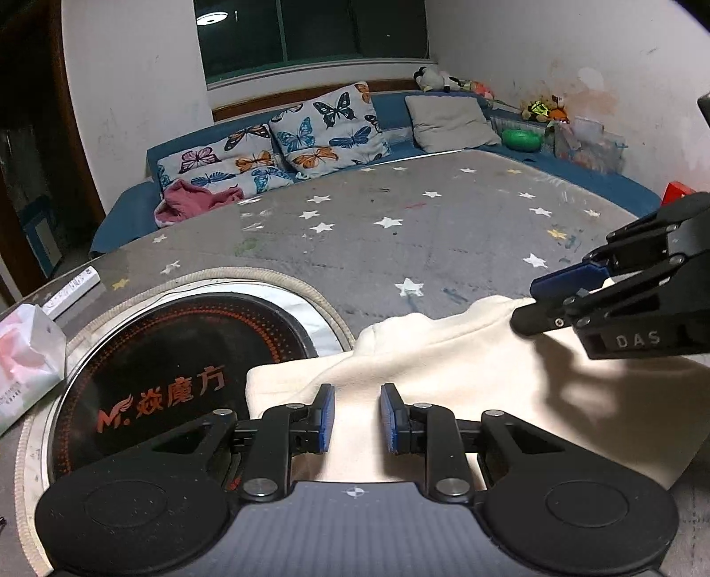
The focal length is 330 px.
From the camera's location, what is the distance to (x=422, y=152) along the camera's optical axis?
1799mm

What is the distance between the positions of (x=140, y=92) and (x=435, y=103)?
5.790 ft

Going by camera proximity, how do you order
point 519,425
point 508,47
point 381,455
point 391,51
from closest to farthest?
point 519,425
point 381,455
point 508,47
point 391,51

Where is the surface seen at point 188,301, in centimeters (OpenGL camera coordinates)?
(-15.7, 1.1, -28.0)

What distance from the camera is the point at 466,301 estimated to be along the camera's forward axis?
236 mm

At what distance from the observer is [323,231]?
1.131ft

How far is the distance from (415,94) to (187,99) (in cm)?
138.9

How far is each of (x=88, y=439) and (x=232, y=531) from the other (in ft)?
0.717

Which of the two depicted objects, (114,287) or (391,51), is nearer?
(114,287)

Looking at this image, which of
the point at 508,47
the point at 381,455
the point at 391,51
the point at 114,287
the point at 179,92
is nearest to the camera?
the point at 381,455

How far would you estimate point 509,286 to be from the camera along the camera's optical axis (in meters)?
0.247

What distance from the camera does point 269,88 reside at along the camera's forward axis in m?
1.846

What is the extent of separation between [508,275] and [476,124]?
210.1 cm

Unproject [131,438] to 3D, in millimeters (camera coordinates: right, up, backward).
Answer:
(-151, -85, -172)

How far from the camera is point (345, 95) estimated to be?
1550mm

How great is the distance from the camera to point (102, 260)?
38.3 centimetres

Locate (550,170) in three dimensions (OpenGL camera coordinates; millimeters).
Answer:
(1013, 746, -1401)

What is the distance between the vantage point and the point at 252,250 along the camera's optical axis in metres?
0.334

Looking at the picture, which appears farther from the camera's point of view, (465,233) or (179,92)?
(179,92)

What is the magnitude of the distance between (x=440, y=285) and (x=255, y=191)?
1.338 m

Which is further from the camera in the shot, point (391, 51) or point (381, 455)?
point (391, 51)

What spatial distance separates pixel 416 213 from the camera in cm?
36.2

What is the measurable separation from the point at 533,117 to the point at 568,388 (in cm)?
231.8
